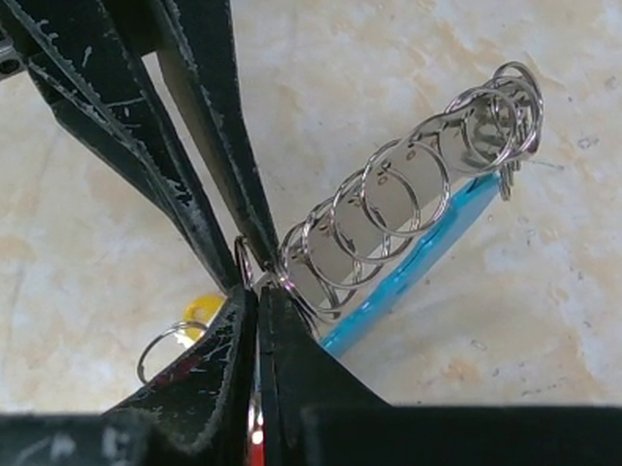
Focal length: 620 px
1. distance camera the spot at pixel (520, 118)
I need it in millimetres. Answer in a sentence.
From the viewpoint of this photo, the spot at pixel (520, 118) is 172 millimetres away.
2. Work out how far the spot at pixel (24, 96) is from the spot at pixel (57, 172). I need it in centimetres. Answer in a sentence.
The Euclidean distance from the spot at pixel (24, 96) to the spot at pixel (57, 172) measures 4.9 centimetres.
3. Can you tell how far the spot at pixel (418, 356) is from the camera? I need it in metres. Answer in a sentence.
From the viewpoint of this photo, the spot at pixel (418, 356) is 0.272 metres away.
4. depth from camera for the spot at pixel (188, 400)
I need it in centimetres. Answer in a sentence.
From the viewpoint of this photo, the spot at pixel (188, 400) is 8.1 centimetres away.
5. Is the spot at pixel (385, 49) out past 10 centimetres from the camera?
Yes
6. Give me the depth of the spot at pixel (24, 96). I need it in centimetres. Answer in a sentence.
Along the camera's viewing axis, the spot at pixel (24, 96) is 30.9 centimetres out.
